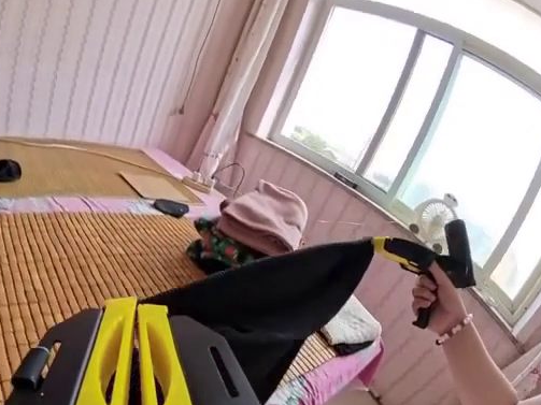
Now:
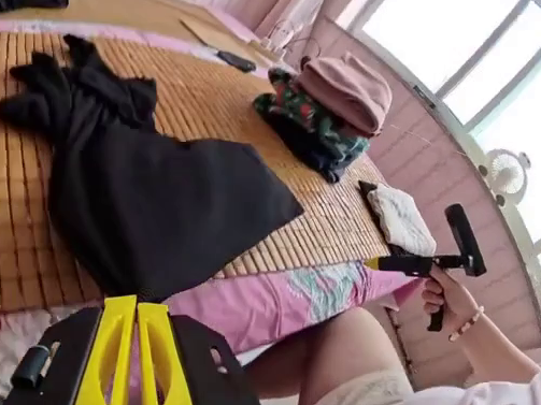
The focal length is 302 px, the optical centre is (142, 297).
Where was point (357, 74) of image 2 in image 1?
[272, 201]
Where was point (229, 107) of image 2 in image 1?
[165, 264]
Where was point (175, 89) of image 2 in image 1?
[116, 259]
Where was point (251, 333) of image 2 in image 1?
out of view
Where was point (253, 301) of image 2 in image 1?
out of view
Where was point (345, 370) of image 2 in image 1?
out of view
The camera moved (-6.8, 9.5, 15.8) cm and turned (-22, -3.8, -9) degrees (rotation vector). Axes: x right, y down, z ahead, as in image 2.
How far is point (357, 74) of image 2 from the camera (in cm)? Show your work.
Same point in image 1: (272, 201)
Lens distortion: too large to triangulate
Depth ≈ 70.6 cm
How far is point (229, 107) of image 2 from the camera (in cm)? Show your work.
Same point in image 1: (165, 264)
Lens distortion: too large to triangulate
Depth ≈ 83.3 cm
